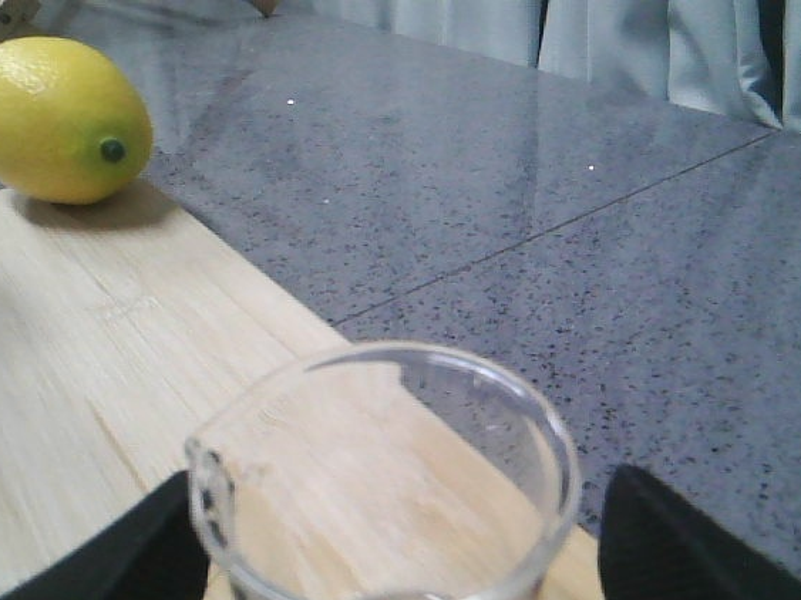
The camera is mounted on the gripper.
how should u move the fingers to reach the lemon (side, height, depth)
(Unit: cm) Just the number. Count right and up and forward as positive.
(-13.0, 5.1, 16.8)
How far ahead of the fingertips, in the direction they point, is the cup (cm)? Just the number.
4.1
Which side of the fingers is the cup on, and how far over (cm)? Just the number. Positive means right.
-0.7
